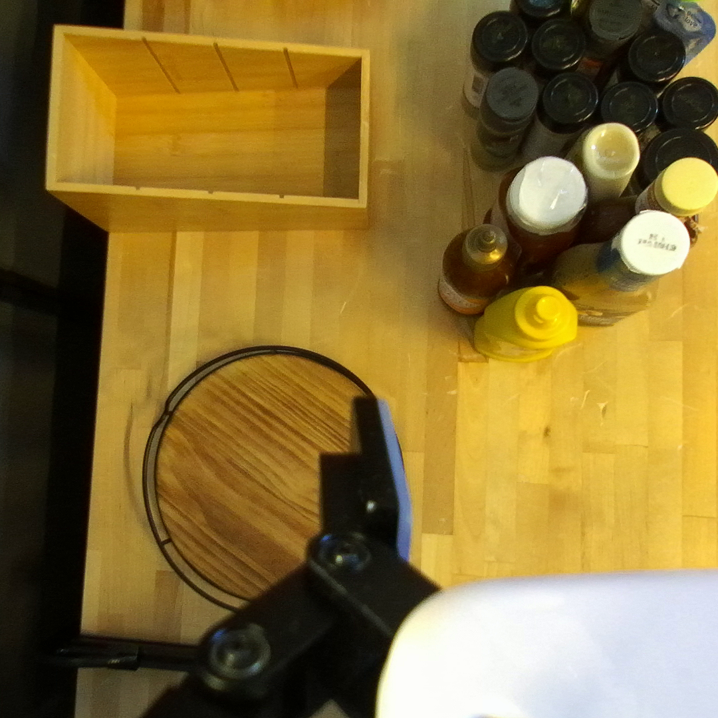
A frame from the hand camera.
Input: To push the yellow bottle at pixel (527, 322) out of the shot without it ever being centred, should the camera turn left or right?
Output: left
Input: Should a centred tool travel away from or towards the right side of the frame to grab the white cap at pixel (549, 188)?
Output: towards
